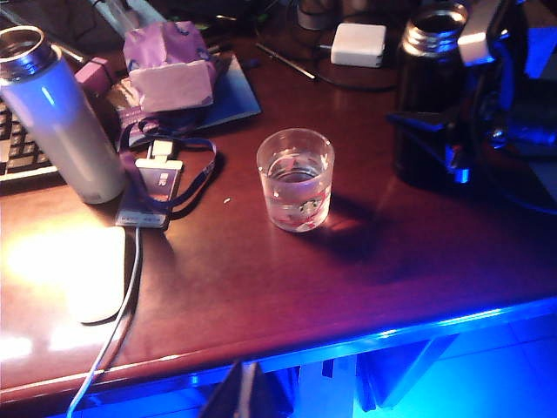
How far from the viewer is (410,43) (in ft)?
1.17

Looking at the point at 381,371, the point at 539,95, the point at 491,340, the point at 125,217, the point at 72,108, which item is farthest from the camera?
the point at 491,340

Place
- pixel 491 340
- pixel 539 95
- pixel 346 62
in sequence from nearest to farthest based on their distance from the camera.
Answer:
pixel 539 95 → pixel 346 62 → pixel 491 340

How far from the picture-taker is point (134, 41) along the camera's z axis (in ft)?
1.80

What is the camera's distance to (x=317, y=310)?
1.294ft

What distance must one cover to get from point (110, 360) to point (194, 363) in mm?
80

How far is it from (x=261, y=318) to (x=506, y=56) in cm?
31.5

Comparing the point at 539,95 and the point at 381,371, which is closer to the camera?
the point at 539,95

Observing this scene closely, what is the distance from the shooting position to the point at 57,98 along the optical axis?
37.1 cm

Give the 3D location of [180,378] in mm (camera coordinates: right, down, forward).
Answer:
(-100, 160, 377)

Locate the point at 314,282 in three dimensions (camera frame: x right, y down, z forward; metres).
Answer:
(0.030, 0.076, 0.412)

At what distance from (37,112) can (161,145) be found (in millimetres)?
170

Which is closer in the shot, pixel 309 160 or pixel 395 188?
pixel 309 160

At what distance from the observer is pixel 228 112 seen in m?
0.56

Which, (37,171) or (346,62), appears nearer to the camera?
(37,171)

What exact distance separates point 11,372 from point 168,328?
149 millimetres

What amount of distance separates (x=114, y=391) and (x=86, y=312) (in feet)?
0.27

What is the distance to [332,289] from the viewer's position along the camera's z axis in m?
0.41

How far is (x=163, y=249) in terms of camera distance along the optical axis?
1.453ft

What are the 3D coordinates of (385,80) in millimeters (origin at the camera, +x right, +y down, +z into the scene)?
(152, -197, 603)

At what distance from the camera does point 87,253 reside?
0.44 meters

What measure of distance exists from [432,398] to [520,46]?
3.331 ft

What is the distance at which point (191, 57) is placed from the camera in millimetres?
526
